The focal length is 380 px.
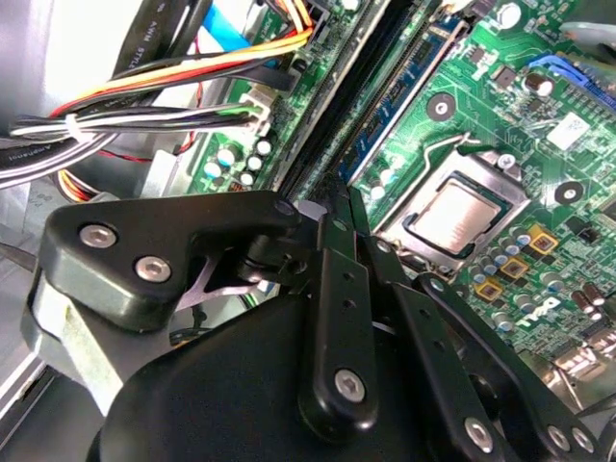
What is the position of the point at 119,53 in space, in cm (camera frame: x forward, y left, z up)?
(11.1, 5.5, 5.1)

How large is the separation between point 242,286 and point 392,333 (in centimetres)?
4.5

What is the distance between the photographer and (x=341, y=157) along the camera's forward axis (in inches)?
6.79

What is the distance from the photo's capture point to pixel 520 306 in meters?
0.208

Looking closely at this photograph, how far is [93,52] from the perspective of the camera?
0.176m

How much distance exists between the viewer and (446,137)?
6.53 inches

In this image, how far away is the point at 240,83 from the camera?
162 millimetres

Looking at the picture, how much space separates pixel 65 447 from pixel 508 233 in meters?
0.252

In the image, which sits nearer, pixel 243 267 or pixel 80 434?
pixel 243 267

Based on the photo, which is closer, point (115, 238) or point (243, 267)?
point (115, 238)

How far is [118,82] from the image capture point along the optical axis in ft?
0.372

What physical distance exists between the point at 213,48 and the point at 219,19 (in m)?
0.011

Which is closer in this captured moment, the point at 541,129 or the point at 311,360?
the point at 311,360

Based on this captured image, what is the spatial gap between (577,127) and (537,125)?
0.63 inches

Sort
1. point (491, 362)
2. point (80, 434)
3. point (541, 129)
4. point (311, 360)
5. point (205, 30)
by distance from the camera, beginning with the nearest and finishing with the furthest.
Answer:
point (311, 360)
point (491, 362)
point (205, 30)
point (541, 129)
point (80, 434)

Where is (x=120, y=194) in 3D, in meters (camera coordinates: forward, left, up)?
(0.215, 0.105, 0.019)

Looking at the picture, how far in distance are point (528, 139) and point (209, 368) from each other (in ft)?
0.531

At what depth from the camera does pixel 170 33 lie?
109mm

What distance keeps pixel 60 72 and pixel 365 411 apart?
0.205 meters

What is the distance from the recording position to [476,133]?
164mm

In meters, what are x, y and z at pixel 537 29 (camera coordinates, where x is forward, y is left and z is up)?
(0.141, -0.086, 0.074)

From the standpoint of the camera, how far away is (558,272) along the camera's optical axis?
0.653ft

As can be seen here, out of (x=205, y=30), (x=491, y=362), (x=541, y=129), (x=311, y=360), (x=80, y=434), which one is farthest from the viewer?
(x=80, y=434)
